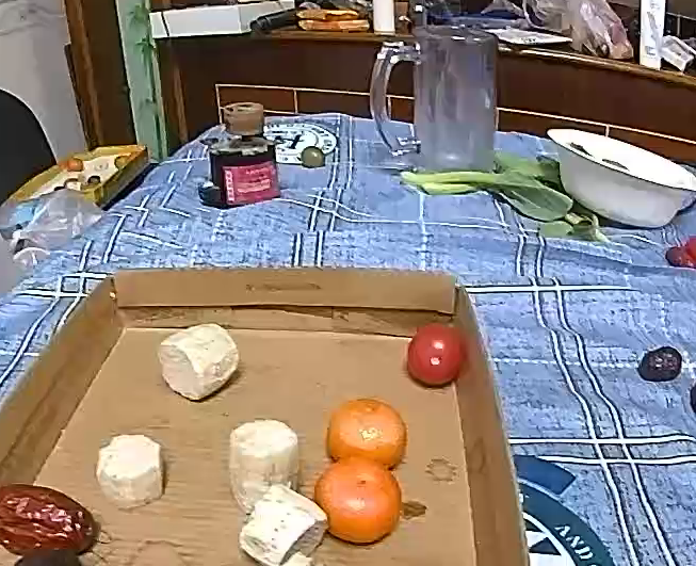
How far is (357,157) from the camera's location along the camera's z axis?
2.290 ft

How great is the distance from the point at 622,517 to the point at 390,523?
0.111 metres

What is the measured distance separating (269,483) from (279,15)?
1.173 meters

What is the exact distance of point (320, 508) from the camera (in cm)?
22.6

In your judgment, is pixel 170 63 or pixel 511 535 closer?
pixel 511 535

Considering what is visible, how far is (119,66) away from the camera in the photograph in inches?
60.82

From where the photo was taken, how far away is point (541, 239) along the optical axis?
46.7cm

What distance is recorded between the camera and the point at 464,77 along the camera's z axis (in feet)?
1.903

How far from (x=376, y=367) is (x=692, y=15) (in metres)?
1.168

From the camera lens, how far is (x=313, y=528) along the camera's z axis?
217 millimetres

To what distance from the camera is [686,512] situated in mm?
258

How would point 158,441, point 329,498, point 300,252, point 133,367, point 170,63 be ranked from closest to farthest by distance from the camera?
1. point 329,498
2. point 158,441
3. point 133,367
4. point 300,252
5. point 170,63

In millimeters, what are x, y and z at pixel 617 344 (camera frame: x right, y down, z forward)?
(166, 31, 377)

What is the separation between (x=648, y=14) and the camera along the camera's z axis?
3.239 feet

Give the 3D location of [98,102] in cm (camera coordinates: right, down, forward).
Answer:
(-59.2, -46.9, 150.9)

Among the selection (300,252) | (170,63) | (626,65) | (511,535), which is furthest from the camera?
(170,63)

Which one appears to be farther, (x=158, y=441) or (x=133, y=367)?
(x=133, y=367)

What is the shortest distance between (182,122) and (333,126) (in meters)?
0.765

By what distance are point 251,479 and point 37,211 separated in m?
0.954

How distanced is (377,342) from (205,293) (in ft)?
0.339

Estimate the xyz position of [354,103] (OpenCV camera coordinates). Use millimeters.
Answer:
(22, -347, 1241)

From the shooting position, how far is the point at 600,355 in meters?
0.371

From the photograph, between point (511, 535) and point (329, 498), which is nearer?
point (511, 535)
